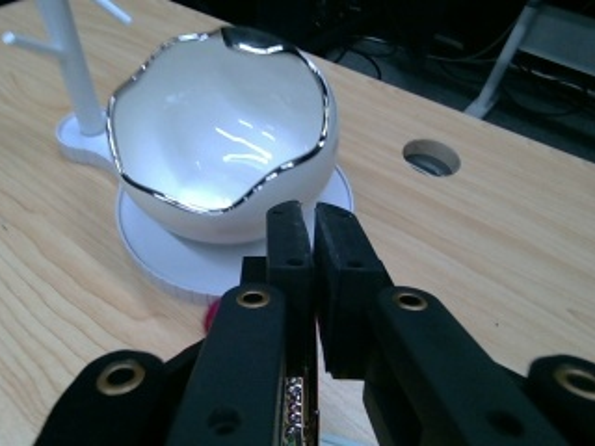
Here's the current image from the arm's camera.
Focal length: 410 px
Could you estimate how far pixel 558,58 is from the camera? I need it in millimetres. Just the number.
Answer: 1367
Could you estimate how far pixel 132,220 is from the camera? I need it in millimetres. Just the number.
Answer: 268
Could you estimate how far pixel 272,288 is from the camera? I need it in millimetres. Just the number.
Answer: 76
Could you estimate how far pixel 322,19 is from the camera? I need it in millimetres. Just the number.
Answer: 1696
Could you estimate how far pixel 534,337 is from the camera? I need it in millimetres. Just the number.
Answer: 255
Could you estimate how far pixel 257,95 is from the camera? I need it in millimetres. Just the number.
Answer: 283
